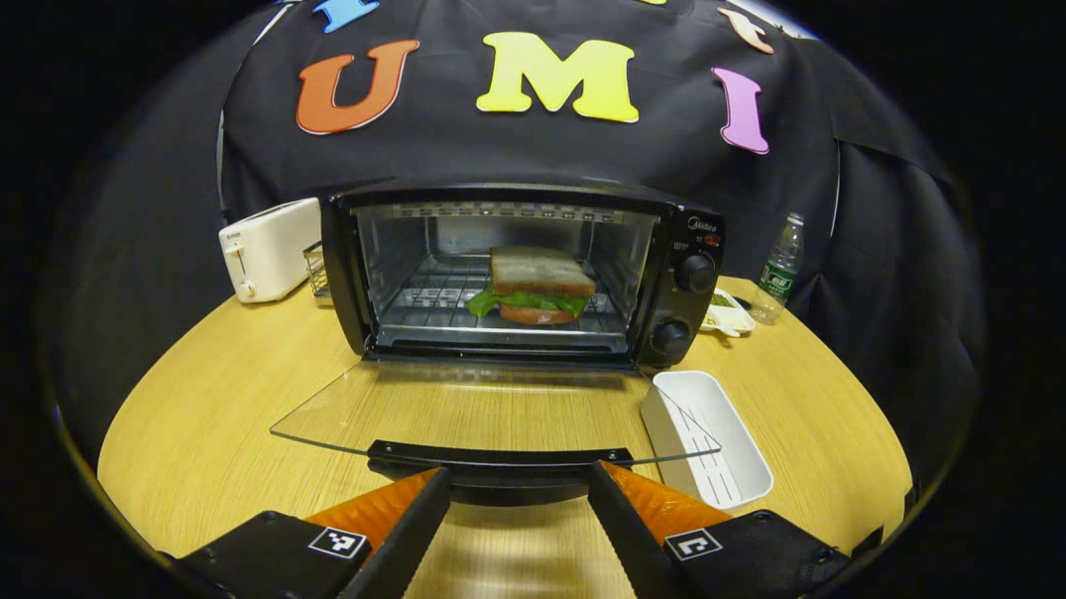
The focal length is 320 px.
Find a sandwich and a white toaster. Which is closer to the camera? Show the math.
Sandwich: at (540, 289), depth: about 28.9 cm
White toaster: at (267, 241), depth: about 34.0 cm
Compare the depths: 28.9 < 34.0
Closer to the camera: sandwich
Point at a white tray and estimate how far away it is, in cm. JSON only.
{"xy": [694, 422], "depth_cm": 24.3}
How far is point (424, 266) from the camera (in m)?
0.41
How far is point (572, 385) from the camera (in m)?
0.29
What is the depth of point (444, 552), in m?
0.15
